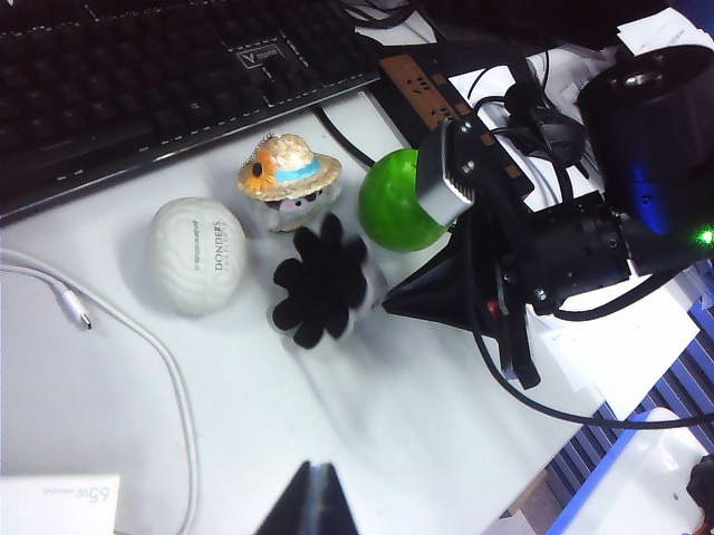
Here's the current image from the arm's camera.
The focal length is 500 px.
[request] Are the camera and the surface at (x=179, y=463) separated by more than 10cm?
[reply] Yes.
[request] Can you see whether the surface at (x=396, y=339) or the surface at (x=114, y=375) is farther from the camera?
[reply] The surface at (x=396, y=339) is deeper.
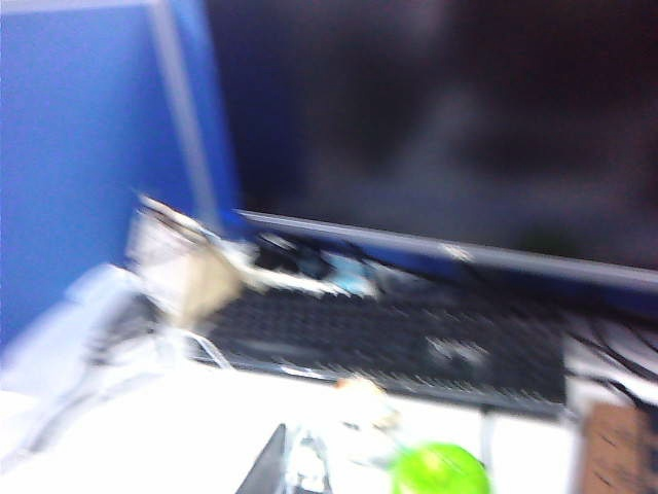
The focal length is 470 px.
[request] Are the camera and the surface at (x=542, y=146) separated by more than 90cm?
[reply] No.
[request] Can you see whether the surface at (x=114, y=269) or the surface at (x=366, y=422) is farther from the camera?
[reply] The surface at (x=114, y=269) is deeper.
